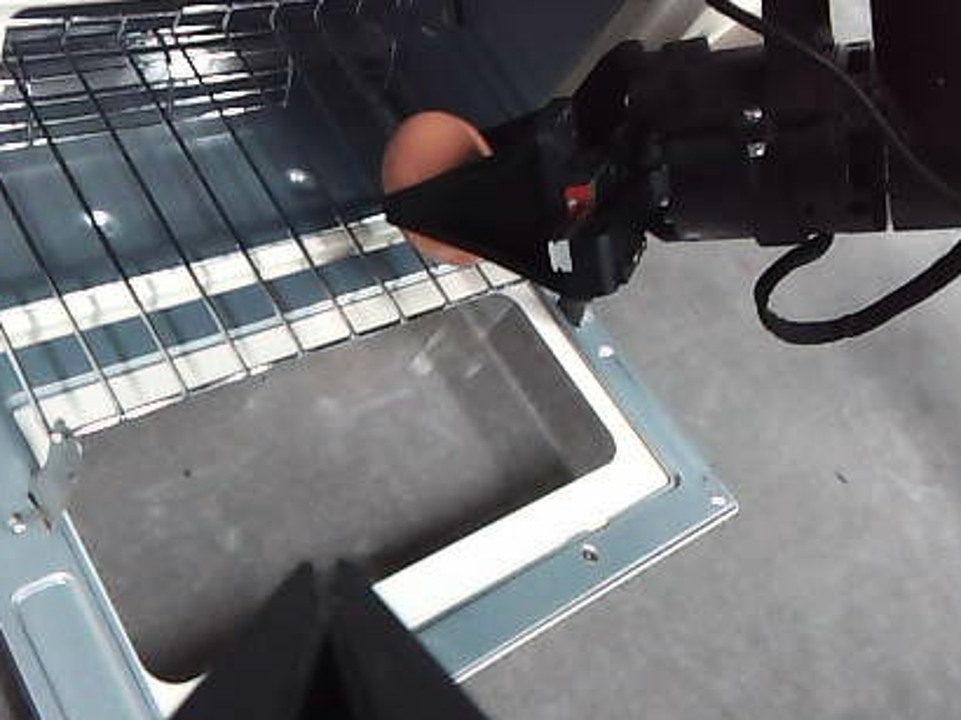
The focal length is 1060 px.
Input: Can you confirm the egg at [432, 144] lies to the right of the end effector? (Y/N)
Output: Y.
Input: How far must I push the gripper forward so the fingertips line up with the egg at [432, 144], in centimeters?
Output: 29.8 cm.
